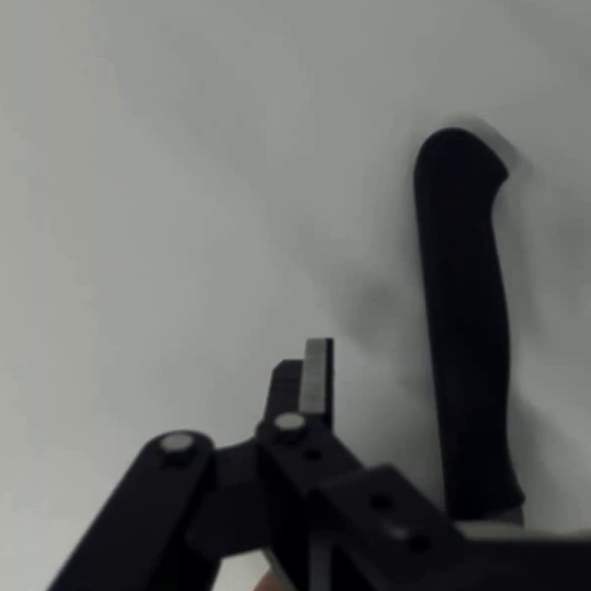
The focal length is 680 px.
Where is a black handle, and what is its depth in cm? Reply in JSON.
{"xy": [462, 173], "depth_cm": 17.4}
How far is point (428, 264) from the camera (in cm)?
17.6
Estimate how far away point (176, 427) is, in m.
0.19
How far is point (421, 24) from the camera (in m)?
0.18
